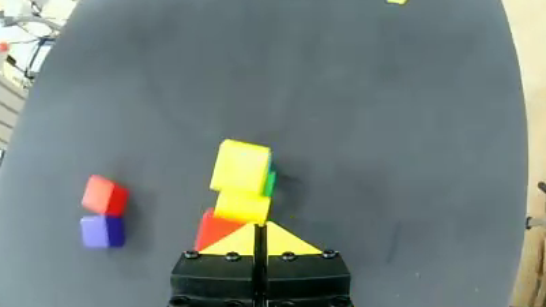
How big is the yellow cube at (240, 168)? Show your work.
True size ≈ 3.3 cm
Opposite edges: (216, 163), (268, 175)
Size in the image = √((268 − 216)² + (175 − 163)²) = 53 px
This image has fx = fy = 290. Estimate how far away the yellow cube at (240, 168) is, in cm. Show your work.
Depth = focal length × true size / size in the image = 290 × 3.3 / 53 = 18.1 cm
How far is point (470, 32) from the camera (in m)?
0.317
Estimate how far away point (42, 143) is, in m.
0.280
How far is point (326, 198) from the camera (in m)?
0.255
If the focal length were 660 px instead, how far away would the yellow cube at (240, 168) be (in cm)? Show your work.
Depth = focal length × true size / size in the image = 660 × 3.3 / 53 = 41.1 cm
